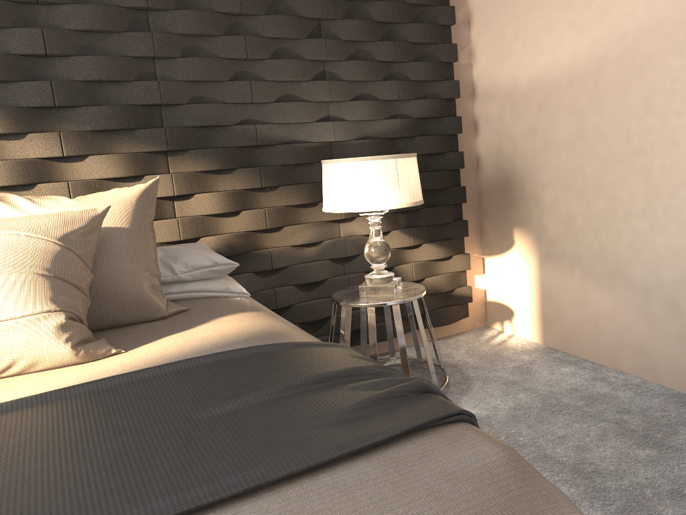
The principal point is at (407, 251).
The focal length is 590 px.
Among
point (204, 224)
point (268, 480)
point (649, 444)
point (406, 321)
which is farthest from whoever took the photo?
point (406, 321)

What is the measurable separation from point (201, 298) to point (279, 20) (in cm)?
137

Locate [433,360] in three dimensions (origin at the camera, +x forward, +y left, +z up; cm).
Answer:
(318, -14, -59)

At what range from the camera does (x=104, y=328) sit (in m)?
1.87

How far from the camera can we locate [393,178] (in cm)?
250

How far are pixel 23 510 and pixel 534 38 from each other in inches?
113

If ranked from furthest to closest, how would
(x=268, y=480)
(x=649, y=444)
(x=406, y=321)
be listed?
1. (x=406, y=321)
2. (x=649, y=444)
3. (x=268, y=480)

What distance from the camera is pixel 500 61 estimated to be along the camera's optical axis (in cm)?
325

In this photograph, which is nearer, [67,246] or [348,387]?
[348,387]

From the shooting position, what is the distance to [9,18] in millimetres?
2258

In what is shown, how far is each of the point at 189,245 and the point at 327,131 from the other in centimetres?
94

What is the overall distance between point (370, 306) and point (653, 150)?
4.52 ft

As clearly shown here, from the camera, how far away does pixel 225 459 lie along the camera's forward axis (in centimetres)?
98

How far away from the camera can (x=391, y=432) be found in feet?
3.52

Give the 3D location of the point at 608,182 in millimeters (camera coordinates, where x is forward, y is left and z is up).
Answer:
(2728, -930, 322)

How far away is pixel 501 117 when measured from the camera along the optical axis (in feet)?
10.9

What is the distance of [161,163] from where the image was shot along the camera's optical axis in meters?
2.61

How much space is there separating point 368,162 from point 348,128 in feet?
2.09

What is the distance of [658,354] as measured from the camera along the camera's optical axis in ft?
8.62

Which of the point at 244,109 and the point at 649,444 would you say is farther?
the point at 244,109

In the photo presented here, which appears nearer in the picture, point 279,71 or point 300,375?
point 300,375

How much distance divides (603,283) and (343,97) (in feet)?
5.21

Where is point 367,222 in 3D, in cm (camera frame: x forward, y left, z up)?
(313, 21, 15)
